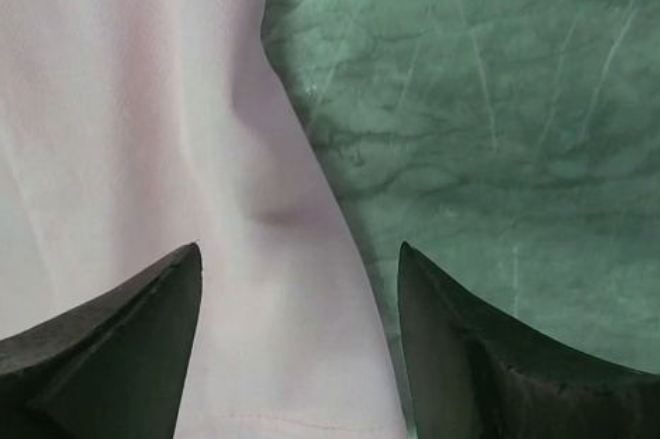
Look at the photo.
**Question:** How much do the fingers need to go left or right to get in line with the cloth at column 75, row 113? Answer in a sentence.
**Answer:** Lining my fingers up with the cloth takes a sideways move of 0.078 m to the left.

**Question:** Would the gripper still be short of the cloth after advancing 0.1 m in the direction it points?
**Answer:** no

